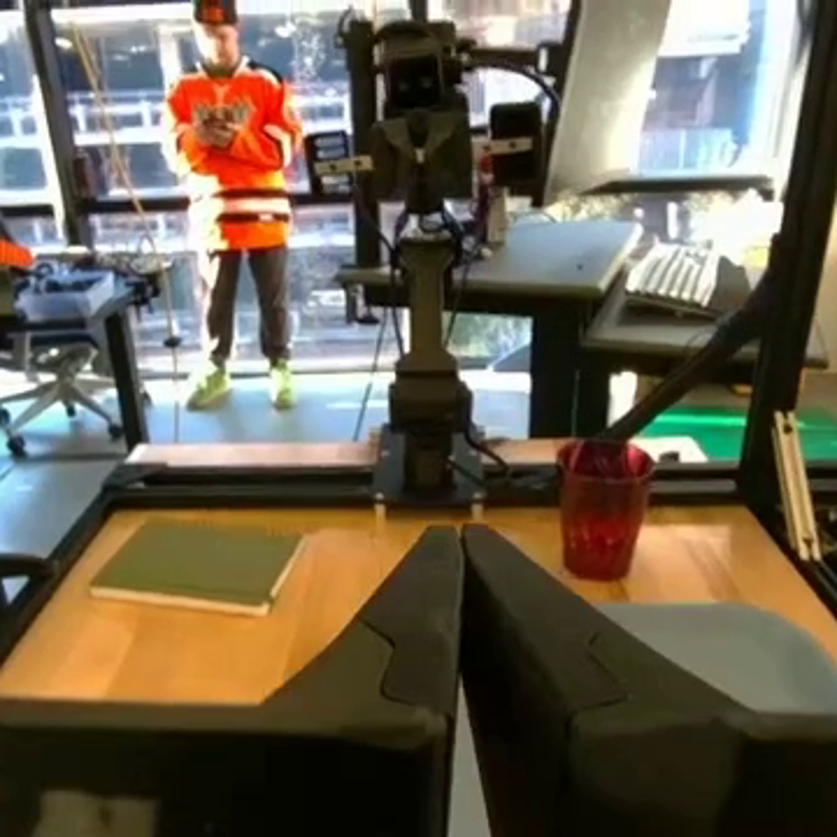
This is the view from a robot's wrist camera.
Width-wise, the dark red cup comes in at 3.0 inches.
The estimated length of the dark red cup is 5.3 inches.
